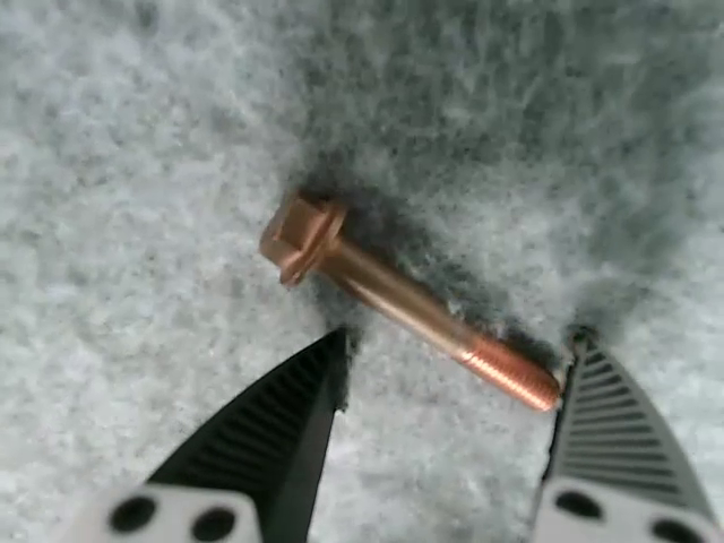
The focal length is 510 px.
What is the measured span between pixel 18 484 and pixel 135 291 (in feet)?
0.317

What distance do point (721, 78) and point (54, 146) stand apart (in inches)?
6.06

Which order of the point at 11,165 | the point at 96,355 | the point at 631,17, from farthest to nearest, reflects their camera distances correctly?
1. the point at 96,355
2. the point at 11,165
3. the point at 631,17

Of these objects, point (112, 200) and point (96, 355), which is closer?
point (112, 200)

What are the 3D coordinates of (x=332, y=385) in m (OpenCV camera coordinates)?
(-0.008, 0.028, 0.127)

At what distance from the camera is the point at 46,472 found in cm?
17.4

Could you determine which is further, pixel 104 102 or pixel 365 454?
pixel 365 454

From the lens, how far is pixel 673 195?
0.387 feet

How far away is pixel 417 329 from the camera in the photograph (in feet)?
0.436

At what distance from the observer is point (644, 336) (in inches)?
5.22

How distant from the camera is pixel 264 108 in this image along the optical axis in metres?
0.119

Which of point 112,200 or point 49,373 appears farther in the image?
point 49,373

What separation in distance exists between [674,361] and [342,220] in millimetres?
95

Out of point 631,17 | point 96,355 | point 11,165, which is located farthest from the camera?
point 96,355

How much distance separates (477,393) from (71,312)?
0.387 ft

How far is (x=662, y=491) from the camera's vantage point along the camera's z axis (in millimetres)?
77

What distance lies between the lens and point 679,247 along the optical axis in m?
0.123

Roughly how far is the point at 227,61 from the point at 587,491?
0.359ft

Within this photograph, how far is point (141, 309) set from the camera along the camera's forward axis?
0.472 ft

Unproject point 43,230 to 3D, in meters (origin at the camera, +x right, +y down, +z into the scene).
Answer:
(-0.085, -0.012, 0.136)

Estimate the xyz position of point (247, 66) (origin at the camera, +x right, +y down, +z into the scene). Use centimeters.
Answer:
(-2.6, -4.7, 11.6)

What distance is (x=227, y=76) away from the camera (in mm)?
117

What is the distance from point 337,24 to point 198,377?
0.340 feet
